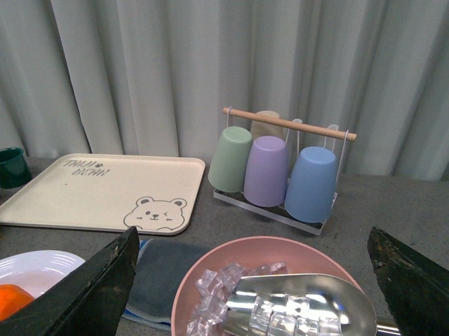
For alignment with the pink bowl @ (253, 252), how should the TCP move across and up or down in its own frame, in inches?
1.1 right, then 8.0 down
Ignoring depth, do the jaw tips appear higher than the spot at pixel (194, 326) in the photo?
yes
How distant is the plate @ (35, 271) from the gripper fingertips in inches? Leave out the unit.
17.6
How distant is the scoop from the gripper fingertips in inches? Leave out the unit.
9.3
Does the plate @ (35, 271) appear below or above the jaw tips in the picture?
below
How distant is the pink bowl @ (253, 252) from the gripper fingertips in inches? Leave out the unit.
10.8
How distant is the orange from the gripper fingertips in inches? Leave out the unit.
14.9
